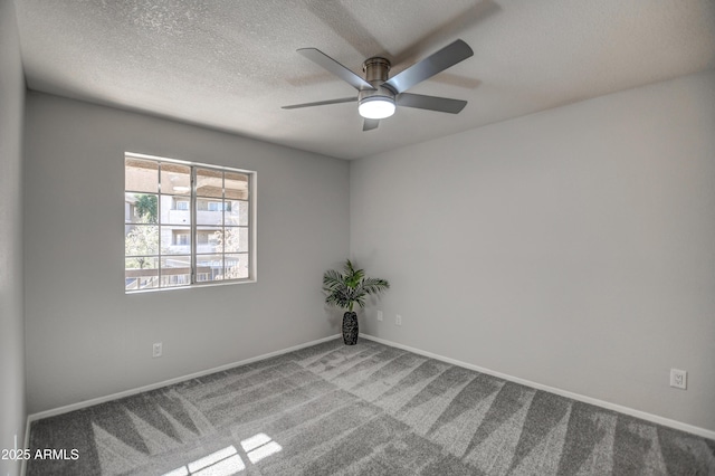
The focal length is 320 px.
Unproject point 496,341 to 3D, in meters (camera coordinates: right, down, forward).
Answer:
(1.39, 1.04, 3.21)

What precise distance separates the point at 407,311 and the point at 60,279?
3.35m

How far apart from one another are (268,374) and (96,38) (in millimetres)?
2968

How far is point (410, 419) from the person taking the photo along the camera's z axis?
8.01 ft

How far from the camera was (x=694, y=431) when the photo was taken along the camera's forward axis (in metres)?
2.24

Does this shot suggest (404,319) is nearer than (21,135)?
No

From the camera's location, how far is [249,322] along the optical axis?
11.9ft

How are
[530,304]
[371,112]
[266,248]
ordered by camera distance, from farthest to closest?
1. [266,248]
2. [530,304]
3. [371,112]

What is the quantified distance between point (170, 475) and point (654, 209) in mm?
3726

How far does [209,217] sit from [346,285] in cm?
185

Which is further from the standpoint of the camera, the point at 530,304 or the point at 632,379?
the point at 530,304

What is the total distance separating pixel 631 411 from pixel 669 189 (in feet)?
5.61

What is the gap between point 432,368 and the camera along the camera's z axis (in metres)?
3.40

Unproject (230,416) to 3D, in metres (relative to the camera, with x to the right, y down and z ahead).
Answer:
(-1.00, 1.40, 2.51)

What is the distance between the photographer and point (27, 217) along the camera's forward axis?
7.86ft

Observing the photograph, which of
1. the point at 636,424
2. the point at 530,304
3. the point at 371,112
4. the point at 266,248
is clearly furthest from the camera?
the point at 266,248

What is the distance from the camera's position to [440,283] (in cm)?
367

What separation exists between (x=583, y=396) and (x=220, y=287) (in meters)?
3.52

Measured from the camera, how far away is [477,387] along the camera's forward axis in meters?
2.96

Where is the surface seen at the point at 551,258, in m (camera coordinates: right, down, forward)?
(1.74, 0.19, 2.88)

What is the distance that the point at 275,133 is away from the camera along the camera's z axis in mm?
3465

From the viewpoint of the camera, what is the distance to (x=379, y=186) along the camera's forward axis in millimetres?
4328

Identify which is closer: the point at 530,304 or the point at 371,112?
the point at 371,112
